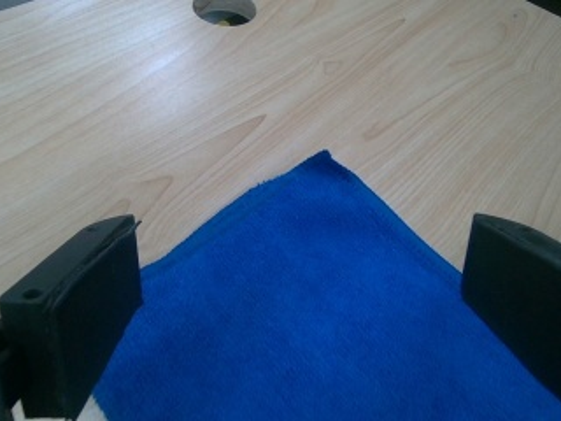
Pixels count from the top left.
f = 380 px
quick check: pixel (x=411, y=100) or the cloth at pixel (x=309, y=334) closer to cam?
the cloth at pixel (x=309, y=334)
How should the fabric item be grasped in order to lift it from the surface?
Pinch it gently by a corner.
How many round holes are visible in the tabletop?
One hole.
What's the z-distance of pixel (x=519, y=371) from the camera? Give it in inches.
approximately 6.7 inches
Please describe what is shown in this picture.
A blue cloth lies on a light wood-grain table between the two dark jaws of a gripper.
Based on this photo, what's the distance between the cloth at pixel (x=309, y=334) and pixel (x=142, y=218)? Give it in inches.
approximately 3.8 inches
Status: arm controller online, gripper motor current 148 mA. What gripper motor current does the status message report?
The reported gripper motor current is 148 mA.
